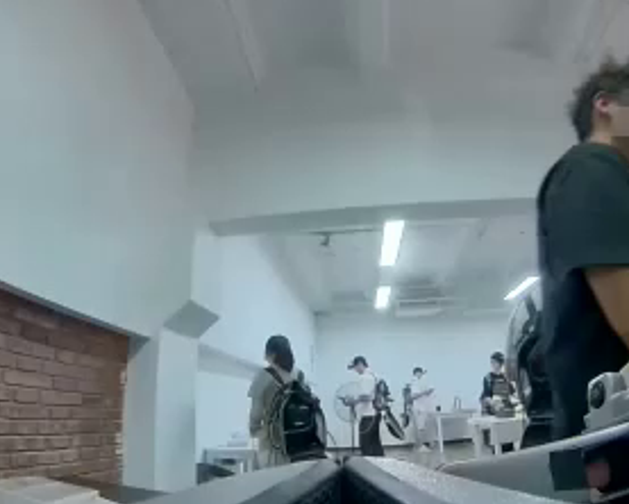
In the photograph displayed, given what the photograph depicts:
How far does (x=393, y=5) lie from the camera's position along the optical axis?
201.2cm

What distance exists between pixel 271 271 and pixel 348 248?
1100mm

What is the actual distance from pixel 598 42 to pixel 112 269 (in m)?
3.52

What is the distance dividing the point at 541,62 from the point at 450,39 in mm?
757

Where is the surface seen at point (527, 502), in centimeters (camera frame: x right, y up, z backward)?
(5.0, -5.9, -6.0)

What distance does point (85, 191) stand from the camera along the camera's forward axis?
128.6 cm

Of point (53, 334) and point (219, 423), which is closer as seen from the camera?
point (53, 334)

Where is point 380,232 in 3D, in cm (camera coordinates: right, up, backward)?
(81.1, 24.5, -420.5)

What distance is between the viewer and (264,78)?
2.41 metres

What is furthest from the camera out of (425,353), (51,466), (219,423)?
(425,353)

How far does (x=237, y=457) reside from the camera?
89.41 inches

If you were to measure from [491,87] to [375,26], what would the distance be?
2.977ft

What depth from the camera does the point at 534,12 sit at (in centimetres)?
191.0

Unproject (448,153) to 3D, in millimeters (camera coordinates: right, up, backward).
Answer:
(819, 625, -2012)

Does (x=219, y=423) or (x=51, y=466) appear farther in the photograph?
(x=219, y=423)

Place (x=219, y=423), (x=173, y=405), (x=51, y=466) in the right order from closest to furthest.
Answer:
(x=51, y=466)
(x=173, y=405)
(x=219, y=423)

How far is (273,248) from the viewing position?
400.3cm

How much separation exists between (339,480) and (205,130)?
8.321 feet

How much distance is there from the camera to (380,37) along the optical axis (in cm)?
220.1

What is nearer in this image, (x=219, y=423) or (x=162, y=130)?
(x=162, y=130)

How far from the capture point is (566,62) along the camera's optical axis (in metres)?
2.16

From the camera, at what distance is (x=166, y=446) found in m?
1.58

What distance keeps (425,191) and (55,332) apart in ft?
6.47
